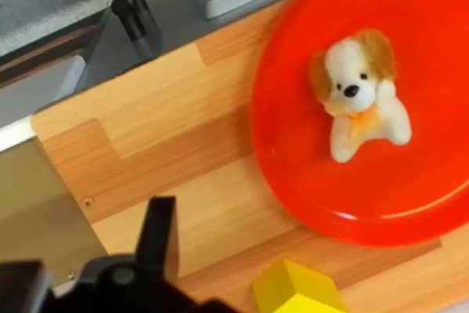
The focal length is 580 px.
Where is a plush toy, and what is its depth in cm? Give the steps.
Position in the image: (354, 66)
Opposite edges: (344, 39), (372, 139)
Size in the image = √((372 − 344)² + (139 − 39)²) = 104 px
Real size ≈ 5.3 cm
Depth = focal length × real size ÷ size in the image = 580 × 5.3 ÷ 104 = 29.6 cm
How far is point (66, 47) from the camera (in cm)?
63.9
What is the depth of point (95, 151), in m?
0.337
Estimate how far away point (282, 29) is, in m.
0.313
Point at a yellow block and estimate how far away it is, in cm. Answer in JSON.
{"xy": [302, 310], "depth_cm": 34.6}
